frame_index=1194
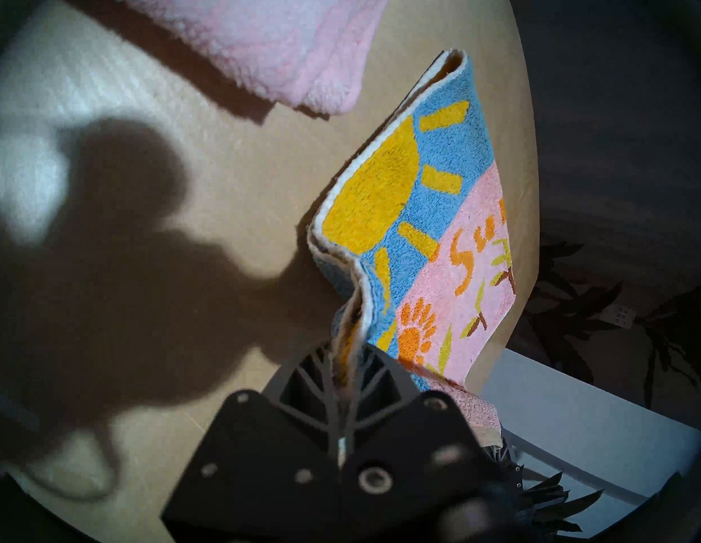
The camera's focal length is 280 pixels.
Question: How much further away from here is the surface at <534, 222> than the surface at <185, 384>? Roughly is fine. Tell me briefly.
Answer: Estimated 34 cm.

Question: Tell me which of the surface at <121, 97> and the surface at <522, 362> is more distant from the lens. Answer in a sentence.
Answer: The surface at <522, 362> is more distant.

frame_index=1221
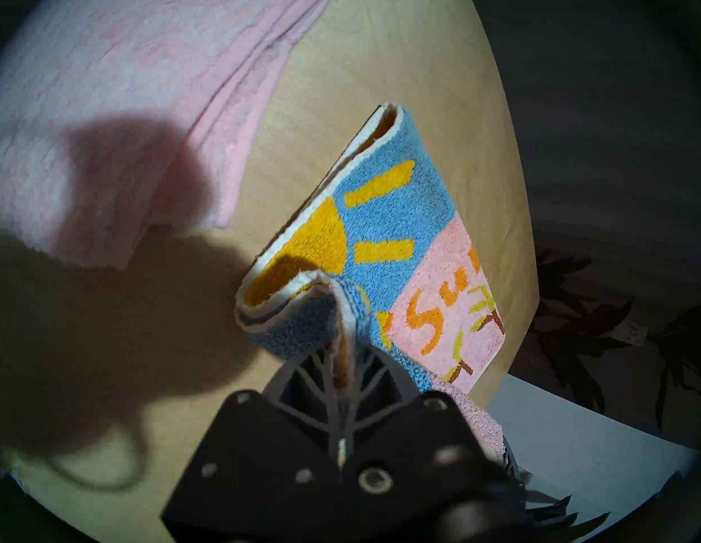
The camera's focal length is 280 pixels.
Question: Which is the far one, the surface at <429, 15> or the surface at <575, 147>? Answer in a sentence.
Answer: The surface at <575, 147> sits farther back.

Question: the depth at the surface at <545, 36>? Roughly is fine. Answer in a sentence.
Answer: It's 52 cm away.

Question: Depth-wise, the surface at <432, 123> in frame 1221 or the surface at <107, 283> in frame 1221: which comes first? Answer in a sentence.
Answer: The surface at <107, 283> in frame 1221 is closer to the camera.

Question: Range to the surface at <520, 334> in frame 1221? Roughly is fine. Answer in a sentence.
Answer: It's 54 cm away.

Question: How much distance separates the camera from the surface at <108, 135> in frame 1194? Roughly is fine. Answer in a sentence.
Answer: It's roughly 8 cm from the lens.

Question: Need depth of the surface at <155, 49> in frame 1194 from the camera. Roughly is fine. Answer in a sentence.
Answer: I'd say 8 cm.

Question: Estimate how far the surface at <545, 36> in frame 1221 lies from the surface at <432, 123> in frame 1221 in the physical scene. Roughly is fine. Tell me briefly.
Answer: Looks like 69 cm.

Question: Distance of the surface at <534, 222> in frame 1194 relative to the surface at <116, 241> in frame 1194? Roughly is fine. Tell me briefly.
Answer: approx 56 cm

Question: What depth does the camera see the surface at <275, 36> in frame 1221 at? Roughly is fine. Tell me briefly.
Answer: Approximately 11 cm.

